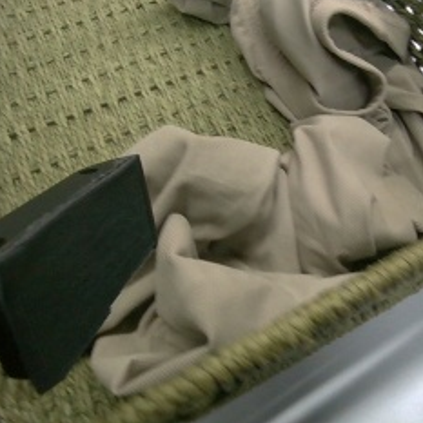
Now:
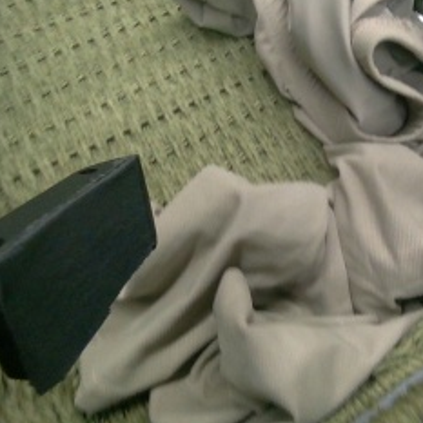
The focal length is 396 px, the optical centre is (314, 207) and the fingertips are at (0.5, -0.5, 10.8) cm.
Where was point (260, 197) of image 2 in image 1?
[206, 146]
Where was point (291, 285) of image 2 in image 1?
[241, 244]
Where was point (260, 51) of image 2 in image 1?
[234, 34]
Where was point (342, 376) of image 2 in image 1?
[269, 313]
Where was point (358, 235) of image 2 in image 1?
[307, 195]
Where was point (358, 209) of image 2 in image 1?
[309, 172]
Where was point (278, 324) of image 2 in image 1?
[212, 262]
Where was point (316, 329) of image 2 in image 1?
[254, 275]
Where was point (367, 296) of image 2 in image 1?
[313, 255]
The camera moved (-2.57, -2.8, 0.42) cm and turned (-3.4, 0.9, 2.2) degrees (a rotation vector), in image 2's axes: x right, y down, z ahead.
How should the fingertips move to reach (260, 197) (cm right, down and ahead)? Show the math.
Match in image 1: (206, 146)
Lens distortion: small
With the camera's turn undone = (206, 146) rotated by (3.4, -0.9, -2.2) degrees = (195, 126)
Disparity in y = 126 - 197 = -71 px
Pixels from centre = 126 - 207 = -81 px
Depth = (focal length * move down - pixels from centre * move ahead) / disparity = (396 * (-2.8) - (-81) * 0.42) / (-71) = (-1108.8 - (-34.02)) / (-71) = -1074.78 / (-71) = 15.1 cm
Right of the camera = (x - centre x) * depth / focal length = (260 - 314) * 15.1 / 396 = -2.1 cm
Down from the camera = (y - centre y) * depth / focal length = (197 - 207) * 15.1 / 396 = -0.4 cm
From the fingertips = (right, down, depth) - fingertips = (-2.1, -0.4, 15.1) - (0.5, -0.5, 10.8) = (-2.6, 0.1, 4.3) cm
Would the fingertips close on that exact spot? no
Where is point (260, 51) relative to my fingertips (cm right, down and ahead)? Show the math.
Match in image 1: (234, 34)
Lens distortion: small
With the camera's turn undone = (234, 34) rotated by (3.4, -0.9, -2.2) degrees = (218, 8)
Disparity in y = 8 - 51 = -43 px
Pixels from centre = 8 - 207 = -199 px
Depth = (focal length * move down - pixels from centre * move ahead) / disparity = (396 * (-2.8) - (-199) * 0.42) / (-43) = (-1108.8 - (-83.58)) / (-43) = -1025.22 / (-43) = 23.8 cm
Right of the camera = (x - centre x) * depth / focal length = (260 - 314) * 23.8 / 396 = -3.2 cm
Down from the camera = (y - centre y) * depth / focal length = (51 - 207) * 23.8 / 396 = -9.4 cm
From the fingertips = (right, down, depth) - fingertips = (-3.2, -9.4, 23.8) - (0.5, -0.5, 10.8) = (-3.7, -8.9, 13.0) cm
Would the fingertips close on that exact spot? no
